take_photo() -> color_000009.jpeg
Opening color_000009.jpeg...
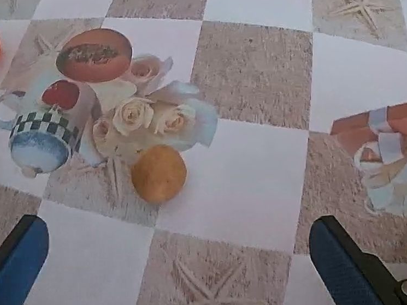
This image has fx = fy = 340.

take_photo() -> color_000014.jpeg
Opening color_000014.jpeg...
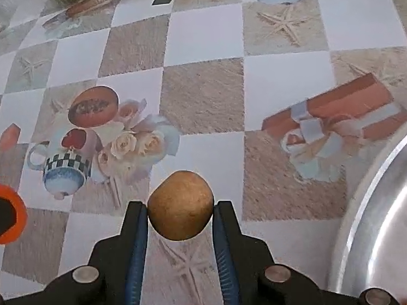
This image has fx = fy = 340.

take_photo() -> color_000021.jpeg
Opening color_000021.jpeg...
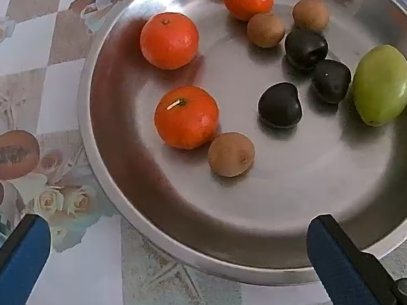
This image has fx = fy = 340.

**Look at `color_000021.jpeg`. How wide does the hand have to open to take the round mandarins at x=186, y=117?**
Edge to edge, the round mandarins at x=186, y=117 spans 3.7 cm.

